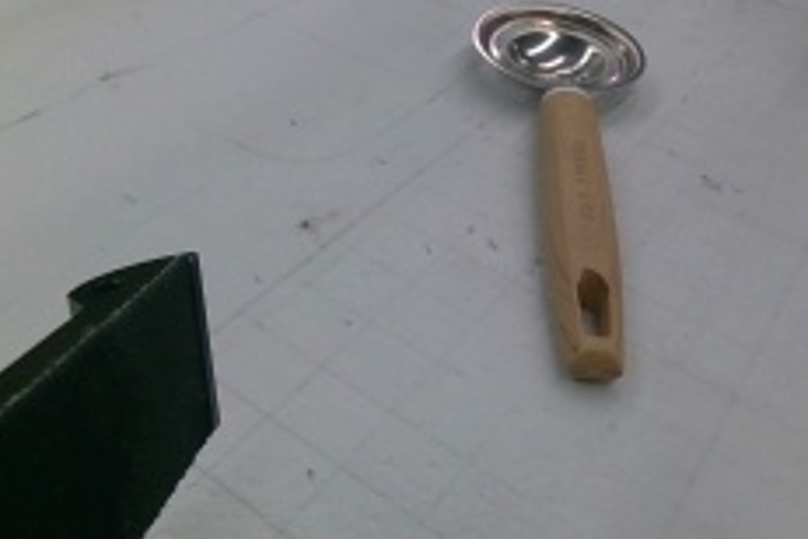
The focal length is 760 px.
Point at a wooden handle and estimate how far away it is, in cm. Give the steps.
Pixel: (582, 243)
Opposite edges: (548, 238), (614, 231)
Size in pixels = sqrt((614 - 548)^2 + (238 - 231)^2) = 66 px
Physical size ≈ 2.0 cm
Distance = focal length * physical size / size in pixels = 760 * 2.0 / 66 = 23.0 cm
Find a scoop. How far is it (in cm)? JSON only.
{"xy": [554, 47], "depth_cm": 33.3}
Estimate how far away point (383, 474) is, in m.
0.18
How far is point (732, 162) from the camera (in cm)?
29.8
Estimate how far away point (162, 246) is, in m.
0.23
